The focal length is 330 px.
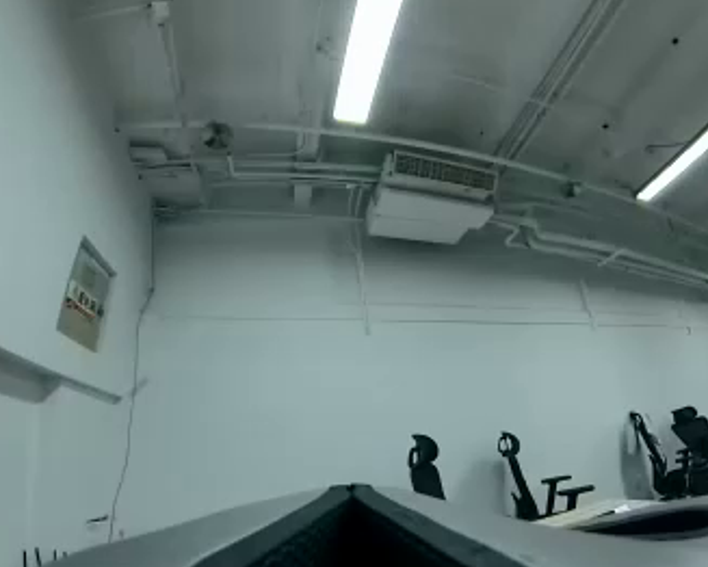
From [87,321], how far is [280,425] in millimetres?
1314

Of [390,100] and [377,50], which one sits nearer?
[377,50]

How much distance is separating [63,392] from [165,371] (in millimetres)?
765

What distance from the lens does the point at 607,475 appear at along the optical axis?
221.3 cm

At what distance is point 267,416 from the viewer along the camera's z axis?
6.451ft

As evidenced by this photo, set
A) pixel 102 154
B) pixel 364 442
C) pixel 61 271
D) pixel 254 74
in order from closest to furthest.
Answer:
pixel 61 271, pixel 102 154, pixel 254 74, pixel 364 442

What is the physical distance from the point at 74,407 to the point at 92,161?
1297 millimetres

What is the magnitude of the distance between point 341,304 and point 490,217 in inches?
53.61

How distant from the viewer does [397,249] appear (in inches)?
110.22

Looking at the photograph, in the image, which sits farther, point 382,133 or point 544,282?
point 544,282

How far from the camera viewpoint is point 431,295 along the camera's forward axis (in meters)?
2.665

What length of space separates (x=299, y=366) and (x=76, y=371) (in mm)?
1353

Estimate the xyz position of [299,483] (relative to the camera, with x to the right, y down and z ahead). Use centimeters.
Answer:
(-33.8, 125.7, 180.2)

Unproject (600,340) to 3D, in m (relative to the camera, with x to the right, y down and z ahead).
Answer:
(2.509, 0.507, 2.864)

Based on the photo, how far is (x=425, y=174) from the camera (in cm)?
215.1

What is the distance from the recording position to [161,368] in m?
1.963

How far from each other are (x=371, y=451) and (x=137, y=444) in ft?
5.105

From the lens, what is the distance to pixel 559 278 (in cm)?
311.0

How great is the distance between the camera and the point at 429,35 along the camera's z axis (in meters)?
1.781

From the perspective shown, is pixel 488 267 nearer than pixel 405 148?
No

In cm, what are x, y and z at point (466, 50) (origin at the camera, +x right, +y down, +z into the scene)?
(70.9, -149.0, 185.7)

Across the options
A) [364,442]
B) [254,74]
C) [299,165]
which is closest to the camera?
[254,74]

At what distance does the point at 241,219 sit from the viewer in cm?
263.7
